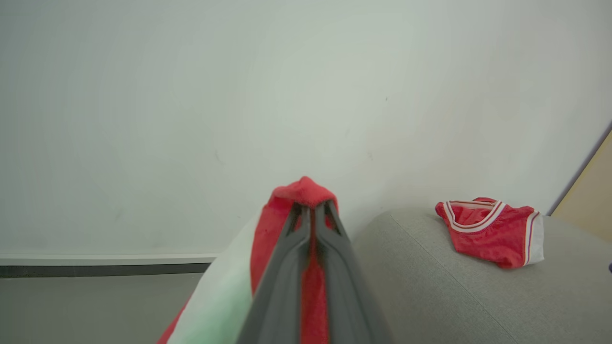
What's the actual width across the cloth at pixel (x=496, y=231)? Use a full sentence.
The width across the cloth at pixel (x=496, y=231) works out to 12.9 centimetres.

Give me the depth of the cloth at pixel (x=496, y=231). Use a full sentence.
The cloth at pixel (x=496, y=231) is at a depth of 48.1 centimetres.

